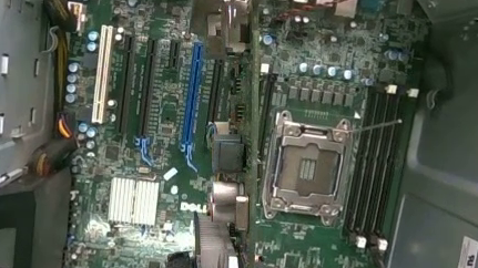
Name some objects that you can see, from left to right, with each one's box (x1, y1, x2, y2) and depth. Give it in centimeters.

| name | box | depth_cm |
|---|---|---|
| silver heatsink | [108, 177, 160, 226] | 40.6 |
| black RAM slot | [116, 35, 134, 135] | 39.8 |
| black RAM slot | [138, 39, 157, 137] | 39.6 |
| black RAM slot | [167, 41, 181, 69] | 39.1 |
| blue PCIe slot | [180, 42, 203, 172] | 40.0 |
| black RAM slot | [206, 60, 224, 123] | 39.3 |
| black RAM slot | [260, 74, 277, 158] | 39.6 |
| metal CPU socket | [263, 111, 352, 225] | 40.7 |
| black RAM slot | [345, 91, 380, 234] | 41.1 |
| black RAM slot | [356, 94, 388, 234] | 41.2 |
| black RAM slot | [360, 95, 399, 237] | 40.5 |
| black RAM slot | [373, 99, 406, 237] | 40.8 |

